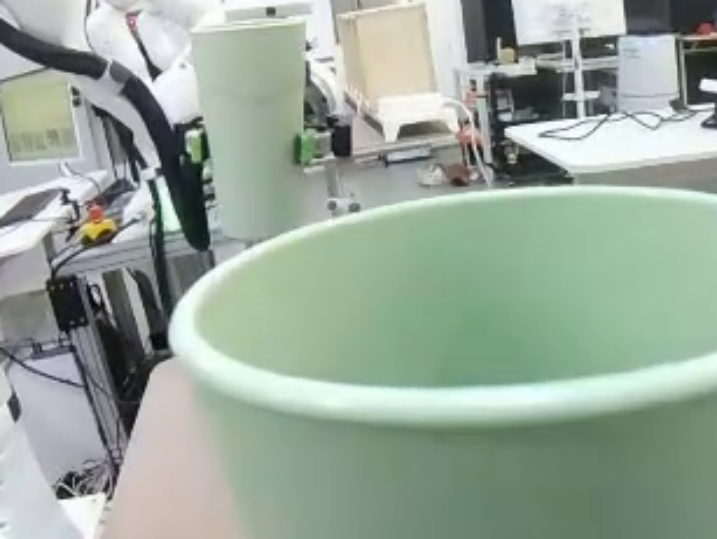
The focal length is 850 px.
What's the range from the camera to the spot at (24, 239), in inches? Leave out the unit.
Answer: 93.2
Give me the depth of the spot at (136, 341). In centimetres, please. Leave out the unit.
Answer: 294.4
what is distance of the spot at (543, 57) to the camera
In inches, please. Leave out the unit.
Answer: 210.9
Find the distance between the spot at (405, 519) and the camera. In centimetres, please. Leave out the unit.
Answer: 6.5
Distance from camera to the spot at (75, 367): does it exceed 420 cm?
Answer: Nope
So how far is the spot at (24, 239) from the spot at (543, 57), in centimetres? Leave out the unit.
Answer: 392.0
